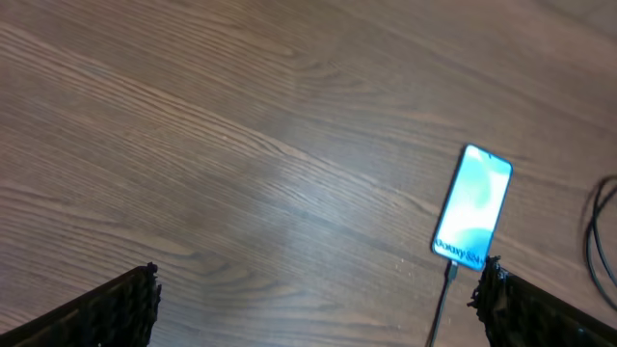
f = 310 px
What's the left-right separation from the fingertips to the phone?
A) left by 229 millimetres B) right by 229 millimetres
B) right by 229 millimetres

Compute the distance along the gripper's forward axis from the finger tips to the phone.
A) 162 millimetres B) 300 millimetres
B) 300 millimetres

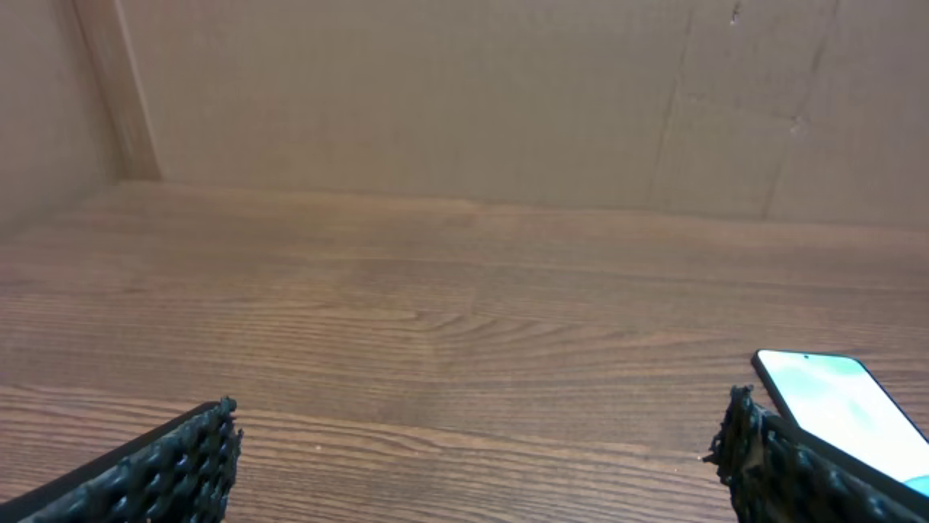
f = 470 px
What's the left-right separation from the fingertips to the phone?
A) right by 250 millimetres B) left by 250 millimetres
A) right by 250 millimetres

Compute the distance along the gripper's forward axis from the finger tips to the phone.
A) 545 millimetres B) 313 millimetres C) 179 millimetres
C) 179 millimetres

